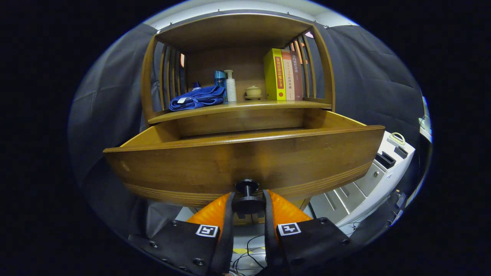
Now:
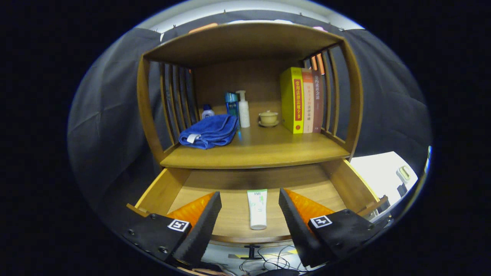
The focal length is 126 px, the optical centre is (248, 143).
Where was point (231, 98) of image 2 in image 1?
[220, 75]
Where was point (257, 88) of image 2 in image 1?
[244, 69]
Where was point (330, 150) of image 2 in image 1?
[312, 103]
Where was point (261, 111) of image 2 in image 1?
[247, 87]
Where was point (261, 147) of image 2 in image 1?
[247, 102]
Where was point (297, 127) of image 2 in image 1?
[280, 94]
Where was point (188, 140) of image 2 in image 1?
[179, 102]
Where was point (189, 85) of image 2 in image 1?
[182, 67]
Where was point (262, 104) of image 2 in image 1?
[247, 82]
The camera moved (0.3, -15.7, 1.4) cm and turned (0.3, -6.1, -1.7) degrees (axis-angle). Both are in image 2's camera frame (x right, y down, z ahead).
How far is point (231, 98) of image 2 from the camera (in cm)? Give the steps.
Match in image 1: (220, 75)
Lens distortion: too large to triangulate
Depth ≈ 53.8 cm
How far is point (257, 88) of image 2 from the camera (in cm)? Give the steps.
Match in image 1: (244, 69)
Lens distortion: too large to triangulate
Depth ≈ 58.0 cm
